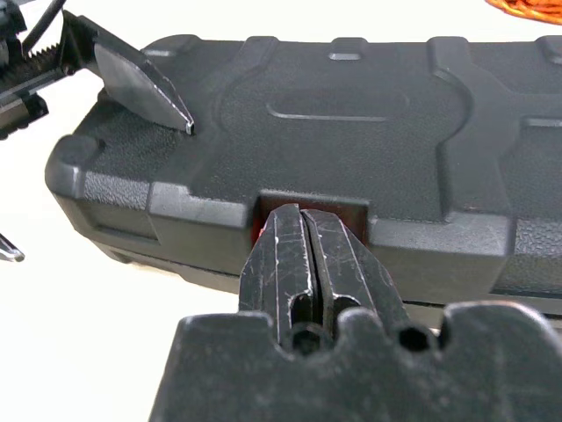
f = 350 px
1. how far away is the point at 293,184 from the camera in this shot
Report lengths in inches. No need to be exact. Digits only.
5
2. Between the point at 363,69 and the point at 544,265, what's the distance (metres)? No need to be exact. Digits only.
0.11
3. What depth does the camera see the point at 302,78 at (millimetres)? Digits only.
169
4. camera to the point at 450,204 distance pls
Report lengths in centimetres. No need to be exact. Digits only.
11
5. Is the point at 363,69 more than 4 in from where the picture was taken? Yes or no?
yes
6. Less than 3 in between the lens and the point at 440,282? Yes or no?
no
